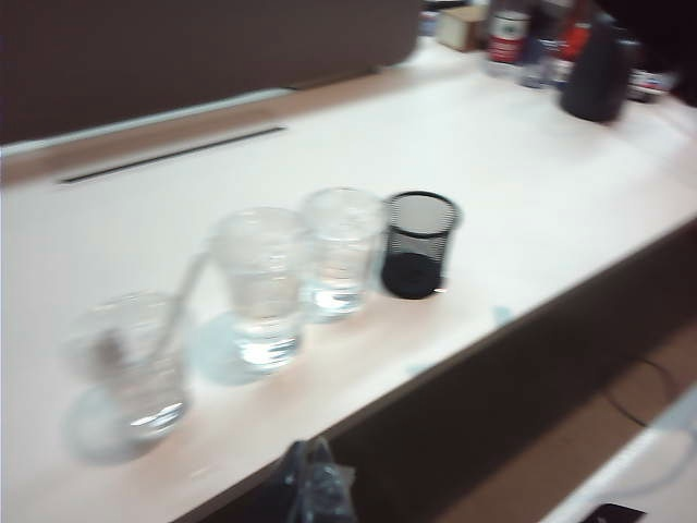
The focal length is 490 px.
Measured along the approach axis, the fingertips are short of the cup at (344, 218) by 40.0 centimetres.
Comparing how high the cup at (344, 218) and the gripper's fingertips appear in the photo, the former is higher.
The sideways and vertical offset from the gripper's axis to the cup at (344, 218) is 0.8 centimetres to the left and 12.6 centimetres down.
